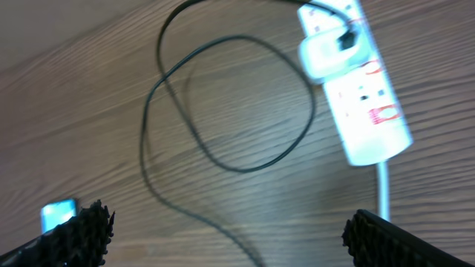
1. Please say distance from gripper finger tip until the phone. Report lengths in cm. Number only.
44.8
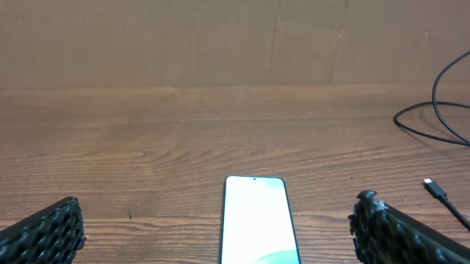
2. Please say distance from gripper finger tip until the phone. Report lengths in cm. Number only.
20.0
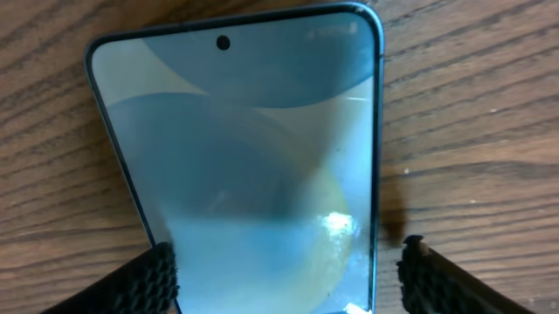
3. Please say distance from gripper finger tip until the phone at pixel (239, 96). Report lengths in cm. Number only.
5.5
